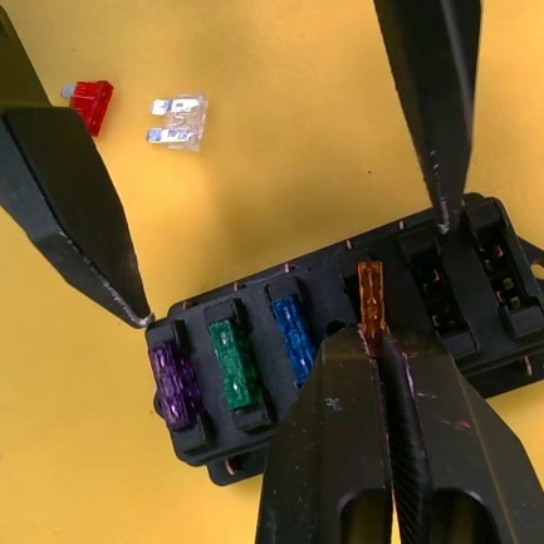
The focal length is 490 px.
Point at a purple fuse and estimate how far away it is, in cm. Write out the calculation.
Location: (176, 391)
Edge pixels: (165, 342), (186, 426)
Size in pixels = √((186 - 165)² + (426 - 342)²) = 87 px
Real size ≈ 2.0 cm
Distance = focal length · real size / size in pixels = 490 · 2.0 / 87 = 11.3 cm
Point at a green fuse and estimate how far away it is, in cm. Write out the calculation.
Location: (241, 376)
Edge pixels: (225, 319), (248, 407)
Size in pixels = √((248 - 225)² + (407 - 319)²) = 91 px
Real size ≈ 2.1 cm
Distance = focal length · real size / size in pixels = 490 · 2.1 / 91 = 11.3 cm
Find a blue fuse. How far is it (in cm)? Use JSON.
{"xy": [288, 313], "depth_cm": 11.3}
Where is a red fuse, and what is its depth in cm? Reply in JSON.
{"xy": [91, 97], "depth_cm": 15.5}
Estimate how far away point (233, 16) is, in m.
0.159
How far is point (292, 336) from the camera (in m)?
0.112
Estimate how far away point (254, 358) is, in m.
0.117
